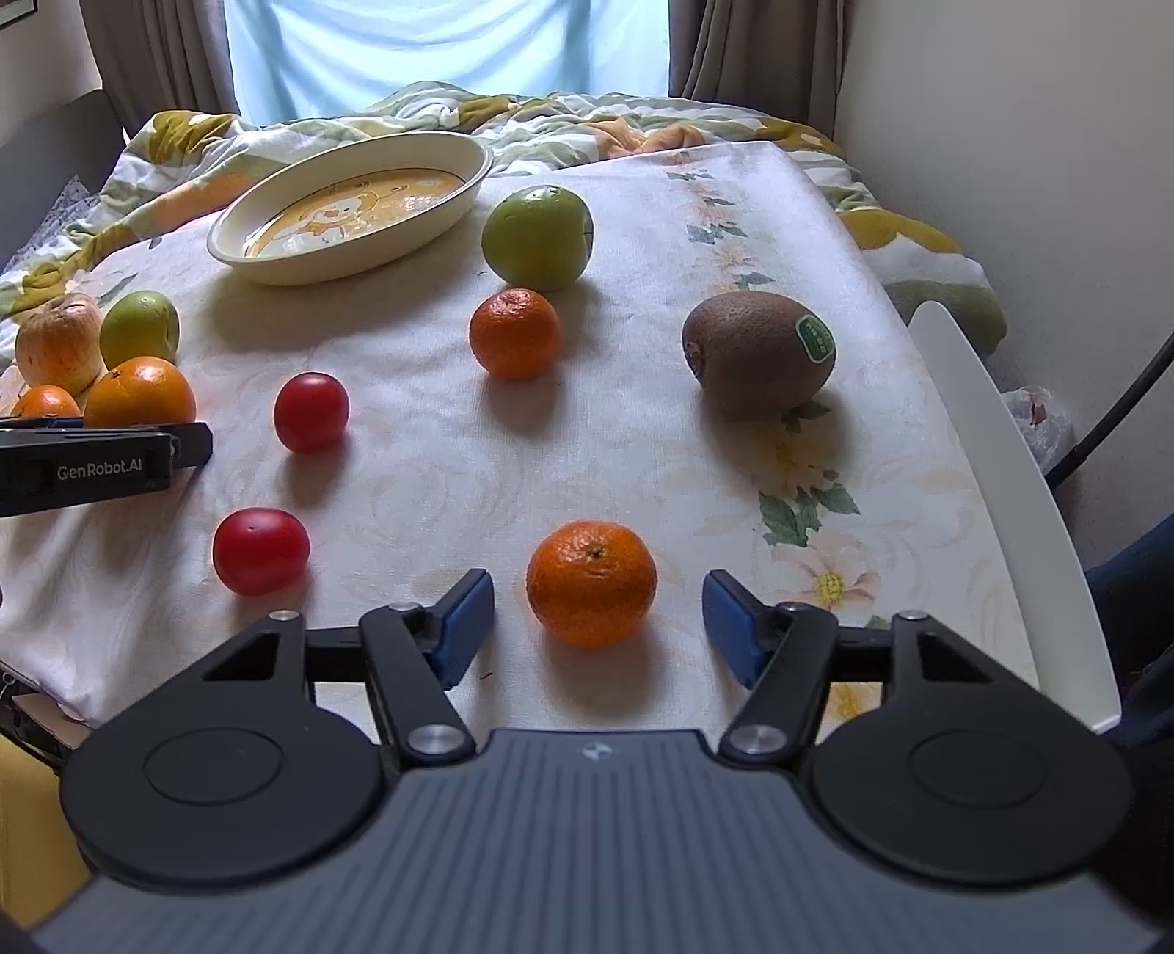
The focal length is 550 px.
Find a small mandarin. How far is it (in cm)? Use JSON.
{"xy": [591, 583], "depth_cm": 13.5}
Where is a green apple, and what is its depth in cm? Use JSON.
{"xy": [537, 238], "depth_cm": 23.2}
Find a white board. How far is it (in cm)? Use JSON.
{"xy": [1012, 506], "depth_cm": 15.0}
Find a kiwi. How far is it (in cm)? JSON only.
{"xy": [759, 355], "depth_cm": 18.4}
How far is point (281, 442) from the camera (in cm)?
18.8
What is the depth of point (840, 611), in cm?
15.1
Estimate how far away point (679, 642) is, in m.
0.150
